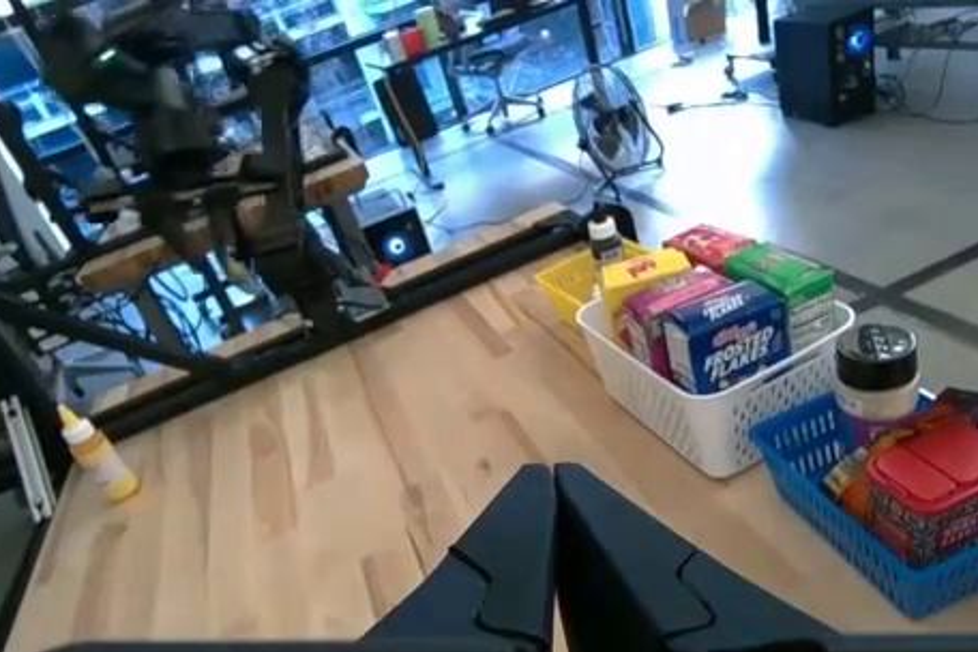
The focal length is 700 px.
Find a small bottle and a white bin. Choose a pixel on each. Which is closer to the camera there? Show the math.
Small bottle: pixel (99, 460), depth: about 72.5 cm
White bin: pixel (700, 421), depth: about 48.5 cm
Comparison: 48.5 < 72.5
Closer to the camera: white bin
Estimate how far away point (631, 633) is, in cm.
6.6
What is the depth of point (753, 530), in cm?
47.5
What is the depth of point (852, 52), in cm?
316.2
